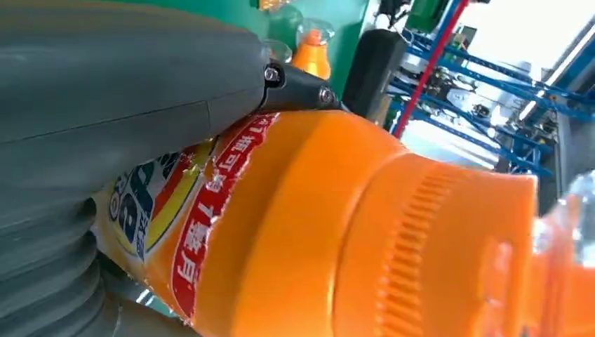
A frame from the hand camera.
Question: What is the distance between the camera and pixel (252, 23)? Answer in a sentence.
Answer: Pixel (252, 23) sits about 0.398 m away.

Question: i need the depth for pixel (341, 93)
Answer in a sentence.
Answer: I'd say 0.831 m.

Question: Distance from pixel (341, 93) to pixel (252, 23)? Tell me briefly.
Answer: ~0.467 m

